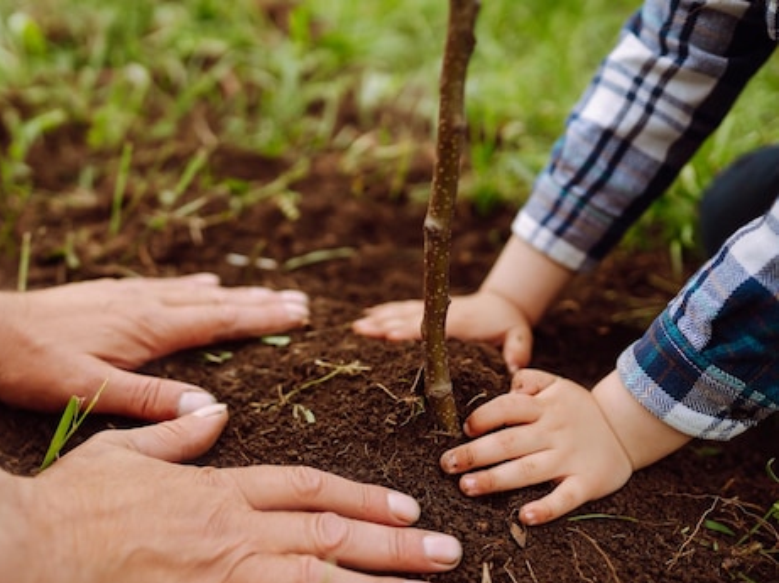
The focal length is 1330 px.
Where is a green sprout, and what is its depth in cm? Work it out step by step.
Position in the image: (68, 426)
Opposite edges: (38, 472), (103, 384)
Apparent span = √((103 − 38)² + (472 − 384)²) = 109 px
True span ≈ 4.8 cm
Depth = focal length × true span ÷ apparent span = 1330 × 4.8 ÷ 109 = 58.6 cm
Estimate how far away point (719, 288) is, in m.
0.550
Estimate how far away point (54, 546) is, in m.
0.507
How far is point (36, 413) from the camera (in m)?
0.633
